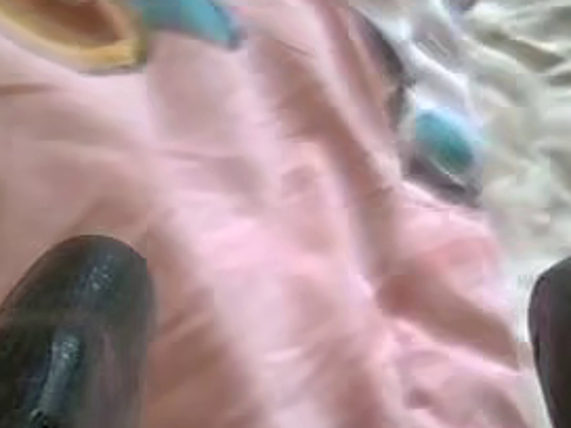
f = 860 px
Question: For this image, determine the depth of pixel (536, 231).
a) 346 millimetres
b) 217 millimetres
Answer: a

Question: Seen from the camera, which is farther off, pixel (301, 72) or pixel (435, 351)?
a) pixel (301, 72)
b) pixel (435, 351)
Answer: a

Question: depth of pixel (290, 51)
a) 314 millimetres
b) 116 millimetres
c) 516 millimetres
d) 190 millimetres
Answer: a

